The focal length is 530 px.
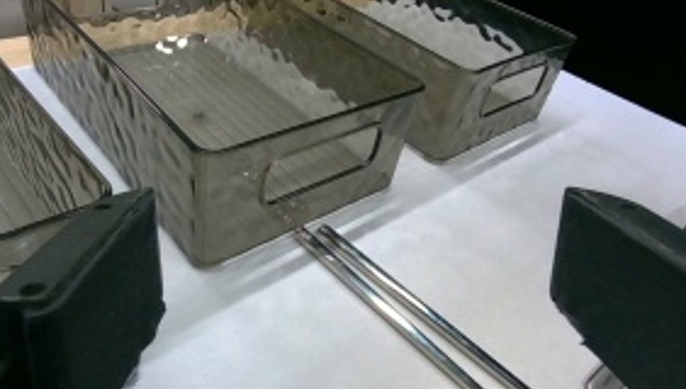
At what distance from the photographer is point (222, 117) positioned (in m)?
0.382

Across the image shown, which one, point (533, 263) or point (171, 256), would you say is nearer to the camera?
point (171, 256)

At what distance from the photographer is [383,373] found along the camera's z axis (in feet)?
0.807

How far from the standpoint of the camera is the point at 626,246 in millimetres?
81

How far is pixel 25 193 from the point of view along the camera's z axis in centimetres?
28.4

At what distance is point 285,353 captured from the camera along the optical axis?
9.61 inches

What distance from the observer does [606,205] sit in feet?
0.291

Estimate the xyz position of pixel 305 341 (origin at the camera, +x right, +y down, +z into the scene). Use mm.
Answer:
(-18, 69, 251)

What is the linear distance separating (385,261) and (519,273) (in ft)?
0.265

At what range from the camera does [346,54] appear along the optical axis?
0.352 metres

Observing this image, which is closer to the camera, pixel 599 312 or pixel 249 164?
pixel 599 312

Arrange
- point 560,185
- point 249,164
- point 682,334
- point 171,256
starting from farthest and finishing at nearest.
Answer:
point 560,185
point 171,256
point 249,164
point 682,334

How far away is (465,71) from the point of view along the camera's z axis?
1.126 feet

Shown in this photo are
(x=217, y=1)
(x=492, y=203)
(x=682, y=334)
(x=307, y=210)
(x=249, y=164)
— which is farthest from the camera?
(x=217, y=1)

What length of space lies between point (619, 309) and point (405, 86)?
0.255 m

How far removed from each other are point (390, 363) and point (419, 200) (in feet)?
0.426

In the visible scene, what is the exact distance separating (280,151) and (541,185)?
225mm

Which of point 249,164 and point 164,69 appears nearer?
point 249,164

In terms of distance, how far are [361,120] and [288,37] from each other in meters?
0.145

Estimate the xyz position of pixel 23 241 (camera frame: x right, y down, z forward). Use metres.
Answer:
(-0.109, 0.016, 0.174)

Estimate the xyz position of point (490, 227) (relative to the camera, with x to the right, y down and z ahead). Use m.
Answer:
(0.094, 0.021, 0.346)

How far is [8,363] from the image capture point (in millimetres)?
61
